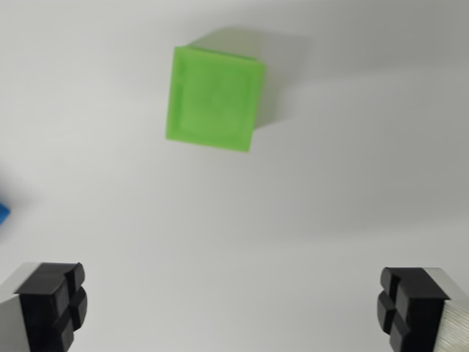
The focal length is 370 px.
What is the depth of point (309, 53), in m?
0.260
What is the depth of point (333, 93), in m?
0.269
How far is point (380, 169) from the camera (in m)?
0.288
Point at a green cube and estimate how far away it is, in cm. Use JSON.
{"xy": [215, 86], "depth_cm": 21.7}
